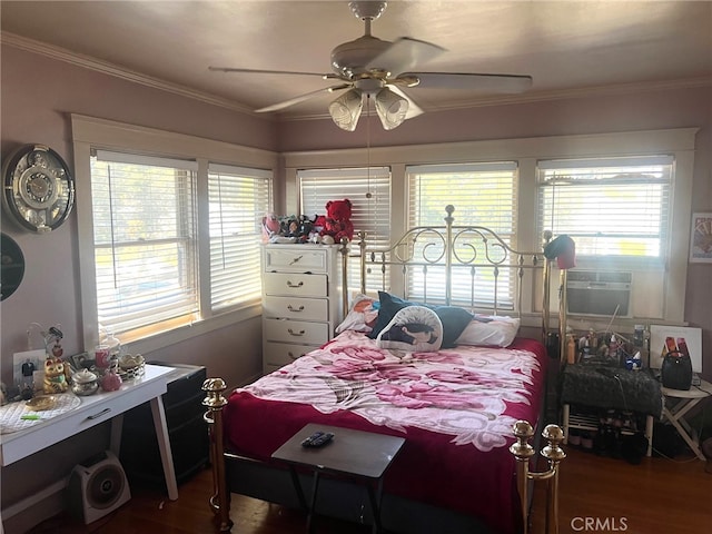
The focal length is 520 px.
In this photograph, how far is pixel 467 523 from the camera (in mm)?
2080

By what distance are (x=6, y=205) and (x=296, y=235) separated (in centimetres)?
220

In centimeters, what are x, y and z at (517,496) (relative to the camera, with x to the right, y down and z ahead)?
(62, 88, 199)

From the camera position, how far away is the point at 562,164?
12.4ft

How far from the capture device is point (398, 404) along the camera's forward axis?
2.49 m

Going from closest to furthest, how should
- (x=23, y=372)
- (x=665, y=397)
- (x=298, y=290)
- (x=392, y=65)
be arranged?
1. (x=392, y=65)
2. (x=23, y=372)
3. (x=665, y=397)
4. (x=298, y=290)

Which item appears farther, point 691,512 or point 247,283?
point 247,283

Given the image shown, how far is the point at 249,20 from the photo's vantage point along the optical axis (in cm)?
232

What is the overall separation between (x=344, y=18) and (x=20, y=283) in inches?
79.6

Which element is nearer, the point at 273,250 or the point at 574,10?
the point at 574,10

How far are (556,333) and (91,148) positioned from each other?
3.29m

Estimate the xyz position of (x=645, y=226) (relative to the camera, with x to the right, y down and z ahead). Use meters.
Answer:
(2.04, -0.29, 3.63)

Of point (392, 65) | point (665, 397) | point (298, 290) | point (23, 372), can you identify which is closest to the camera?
point (392, 65)

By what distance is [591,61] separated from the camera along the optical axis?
2977 millimetres

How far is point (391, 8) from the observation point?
7.09ft

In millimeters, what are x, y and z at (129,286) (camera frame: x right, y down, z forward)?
(-1430, 123, 3268)

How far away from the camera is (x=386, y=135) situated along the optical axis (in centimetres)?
433

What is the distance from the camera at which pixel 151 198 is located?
3400mm

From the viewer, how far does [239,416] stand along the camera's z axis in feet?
8.36

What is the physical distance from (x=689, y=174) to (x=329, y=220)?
260 centimetres

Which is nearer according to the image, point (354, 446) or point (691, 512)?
point (354, 446)

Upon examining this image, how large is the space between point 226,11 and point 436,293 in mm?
2694

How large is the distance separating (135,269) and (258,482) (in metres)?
1.60
